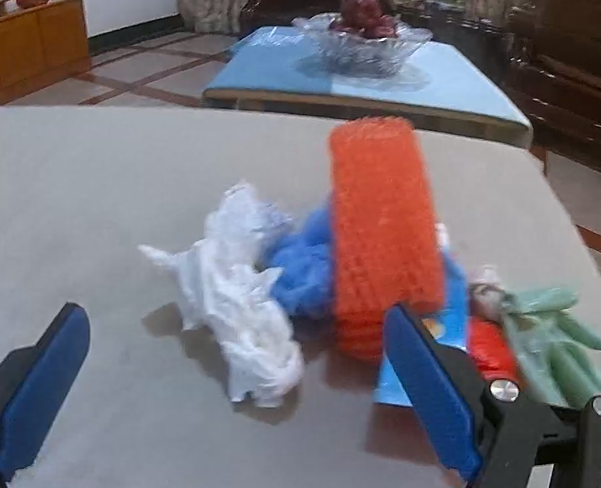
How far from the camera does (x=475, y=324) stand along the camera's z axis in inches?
9.02

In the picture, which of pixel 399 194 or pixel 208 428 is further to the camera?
pixel 399 194

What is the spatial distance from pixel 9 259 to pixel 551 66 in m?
2.219

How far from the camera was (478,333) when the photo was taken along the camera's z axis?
221mm

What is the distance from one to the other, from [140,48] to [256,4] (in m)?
1.304

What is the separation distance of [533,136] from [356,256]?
2051mm

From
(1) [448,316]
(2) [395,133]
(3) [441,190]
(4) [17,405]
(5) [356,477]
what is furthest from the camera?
(3) [441,190]

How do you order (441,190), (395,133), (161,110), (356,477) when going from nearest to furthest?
(356,477)
(395,133)
(441,190)
(161,110)

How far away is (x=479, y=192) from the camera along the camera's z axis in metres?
0.412

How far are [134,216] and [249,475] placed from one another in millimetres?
256

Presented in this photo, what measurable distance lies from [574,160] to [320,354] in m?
1.999

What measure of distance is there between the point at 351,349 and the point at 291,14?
7.978 ft

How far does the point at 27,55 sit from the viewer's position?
6.630 feet

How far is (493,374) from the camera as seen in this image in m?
0.197

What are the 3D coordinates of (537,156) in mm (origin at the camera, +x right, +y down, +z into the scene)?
(1131, -369, 1626)

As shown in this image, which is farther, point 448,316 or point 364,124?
point 364,124

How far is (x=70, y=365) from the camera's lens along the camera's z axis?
8.9cm

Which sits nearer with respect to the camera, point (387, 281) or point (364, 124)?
point (387, 281)

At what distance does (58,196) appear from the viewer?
370mm

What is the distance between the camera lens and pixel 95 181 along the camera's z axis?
1.294 ft

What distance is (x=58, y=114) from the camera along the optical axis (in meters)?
0.548

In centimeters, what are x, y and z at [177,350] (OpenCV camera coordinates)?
(-7.7, 7.1, 24.8)

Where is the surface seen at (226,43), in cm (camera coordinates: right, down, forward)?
(-58.1, -166.9, 302.4)
